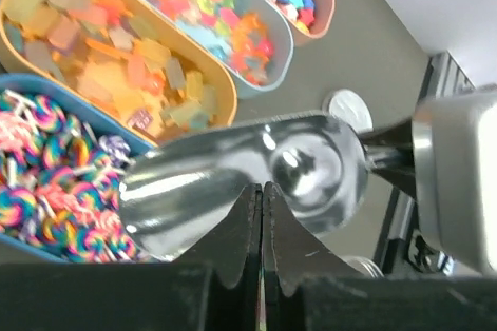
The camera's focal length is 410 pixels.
the metal scoop at (180, 188) ahead of fingertips along the gripper's pointing direction: 0.02 m
Euclidean distance to the blue tray at (23, 82) from fingertips: 0.21 m
the metal scoop at (180, 188) lateral displacement from the fingertips: left: 0.04 m
